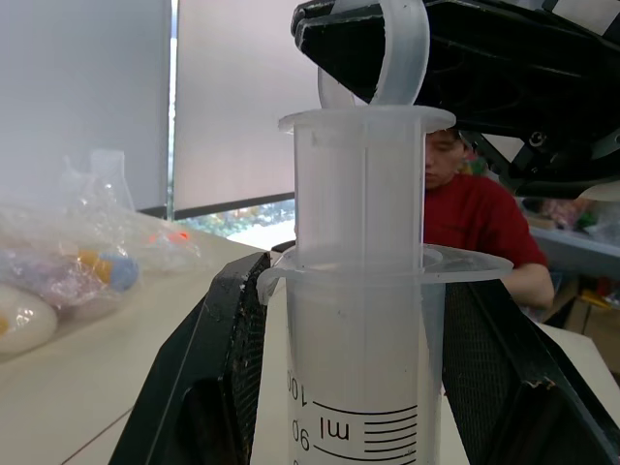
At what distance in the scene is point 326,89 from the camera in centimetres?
8.3

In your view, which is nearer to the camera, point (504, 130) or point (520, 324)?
point (520, 324)

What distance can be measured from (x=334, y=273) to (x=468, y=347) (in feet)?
0.099

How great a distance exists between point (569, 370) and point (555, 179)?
74 millimetres

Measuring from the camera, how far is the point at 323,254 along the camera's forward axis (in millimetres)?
80

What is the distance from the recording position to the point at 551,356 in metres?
0.062

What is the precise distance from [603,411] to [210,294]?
7.1 centimetres

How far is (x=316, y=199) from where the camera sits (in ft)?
0.262

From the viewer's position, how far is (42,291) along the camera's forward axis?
0.315m

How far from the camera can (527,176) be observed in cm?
11.8

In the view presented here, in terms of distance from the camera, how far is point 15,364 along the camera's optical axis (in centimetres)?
29.3

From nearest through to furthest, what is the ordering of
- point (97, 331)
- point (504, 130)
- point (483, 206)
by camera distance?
1. point (504, 130)
2. point (97, 331)
3. point (483, 206)

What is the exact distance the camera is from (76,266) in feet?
1.115

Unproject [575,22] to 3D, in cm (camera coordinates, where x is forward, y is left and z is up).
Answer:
(9.2, -6.5, 5.2)

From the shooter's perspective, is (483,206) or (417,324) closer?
(417,324)

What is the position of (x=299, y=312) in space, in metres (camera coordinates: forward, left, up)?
(0.083, 0.002, -0.017)

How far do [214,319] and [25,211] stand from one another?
1.388 feet

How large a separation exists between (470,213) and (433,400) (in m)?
0.940

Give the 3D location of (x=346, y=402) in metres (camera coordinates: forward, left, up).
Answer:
(0.079, -0.008, -0.035)

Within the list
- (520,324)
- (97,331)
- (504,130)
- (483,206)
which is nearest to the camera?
(520,324)

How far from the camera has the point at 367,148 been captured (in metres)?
0.074

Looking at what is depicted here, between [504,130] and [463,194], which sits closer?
[504,130]
